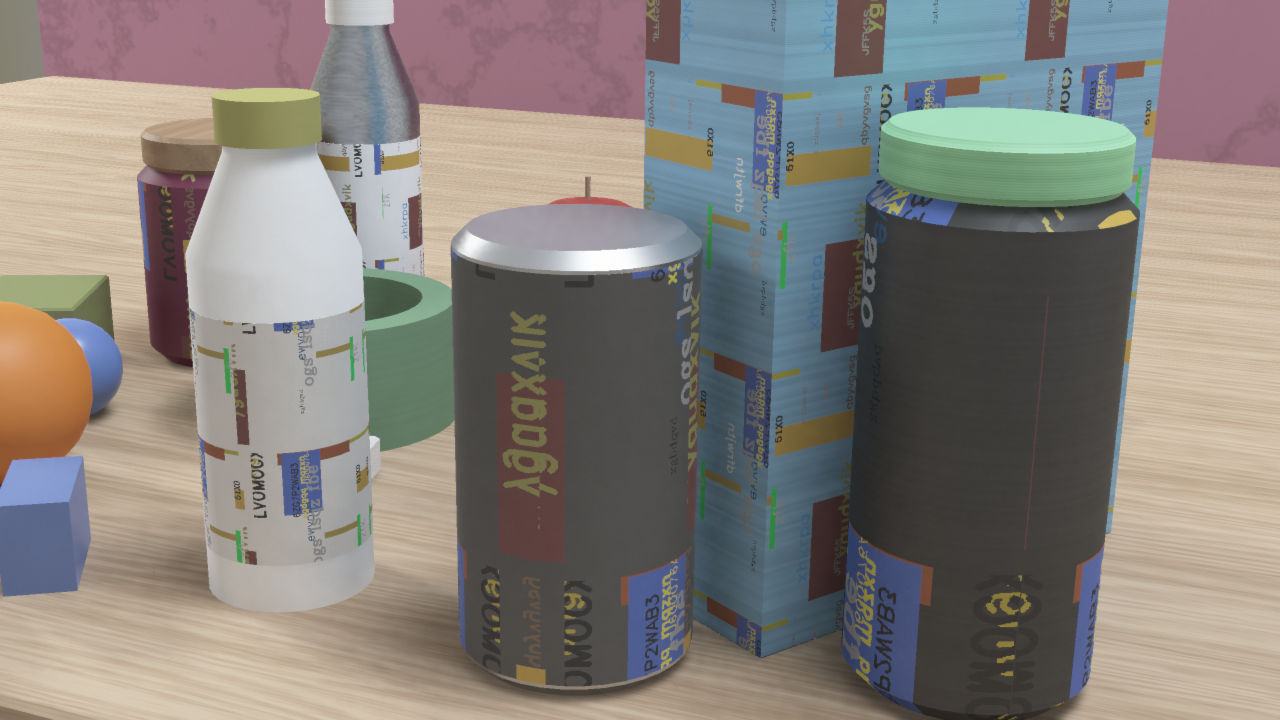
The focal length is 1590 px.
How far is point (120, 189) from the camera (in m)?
1.079
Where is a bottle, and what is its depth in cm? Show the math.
Pixel: (279, 364)
Endpoints: (262, 88), (297, 610)
Span in pixels = sqrt((297 - 262)^2 + (610 - 88)^2) = 523 px
True span: about 15.2 cm
Distance from the camera = focal length * true span / span in pixels = 1590 * 15.2 / 523 = 46.2 cm
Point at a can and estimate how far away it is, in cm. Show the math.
Pixel: (576, 443)
Endpoints: (576, 204), (576, 695)
Span in pixels = 695 - 204 = 491 px
True span: about 13.2 cm
Distance from the camera = focal length * true span / span in pixels = 1590 * 13.2 / 491 = 42.7 cm
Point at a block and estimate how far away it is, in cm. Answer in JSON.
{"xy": [43, 526], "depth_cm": 47.6}
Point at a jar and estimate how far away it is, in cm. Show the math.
Pixel: (987, 407)
Endpoints: (855, 407), (1117, 421)
Span in pixels = sqrt((1117 - 855)^2 + (421 - 407)^2) = 262 px
True span: about 6.5 cm
Distance from the camera = focal length * true span / span in pixels = 1590 * 6.5 / 262 = 39.4 cm
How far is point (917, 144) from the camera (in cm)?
38.1
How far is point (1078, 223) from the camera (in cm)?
37.4
